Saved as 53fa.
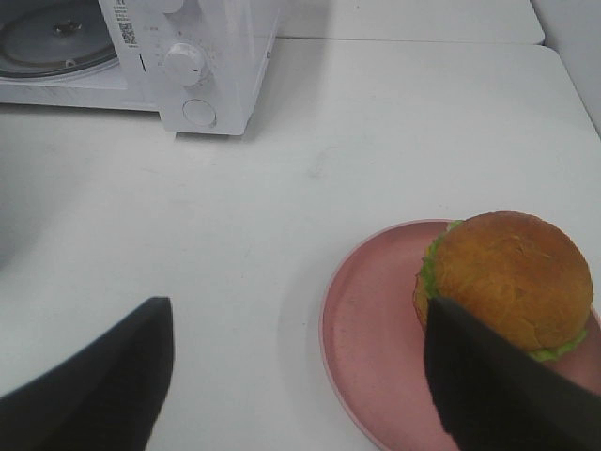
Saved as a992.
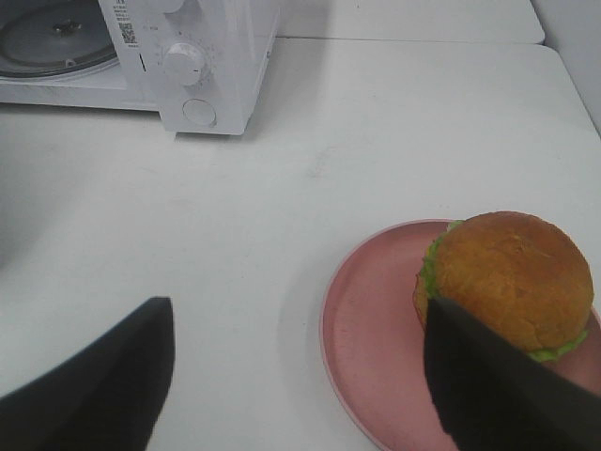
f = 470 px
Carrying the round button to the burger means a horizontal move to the right in the frame.
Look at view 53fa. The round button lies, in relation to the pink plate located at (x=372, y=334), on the left side of it in the image.
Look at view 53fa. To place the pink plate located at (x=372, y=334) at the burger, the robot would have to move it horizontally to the right in the image.
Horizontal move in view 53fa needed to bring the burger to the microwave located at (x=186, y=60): left.
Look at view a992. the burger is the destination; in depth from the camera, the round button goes closer
